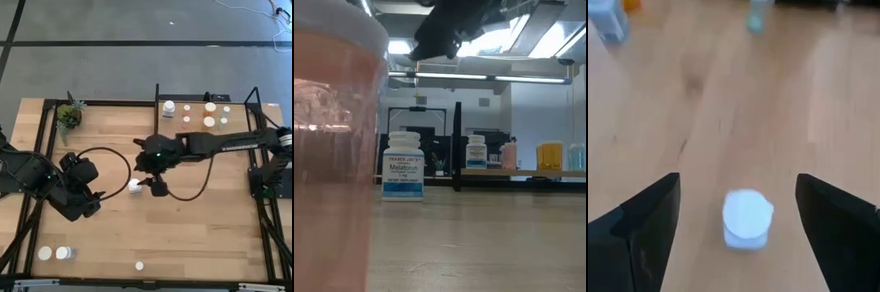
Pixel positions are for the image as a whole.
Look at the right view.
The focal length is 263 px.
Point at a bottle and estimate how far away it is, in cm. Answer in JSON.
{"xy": [746, 218], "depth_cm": 20.5}
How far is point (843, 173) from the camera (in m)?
0.302
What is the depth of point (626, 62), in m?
0.386
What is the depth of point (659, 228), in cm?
7.8
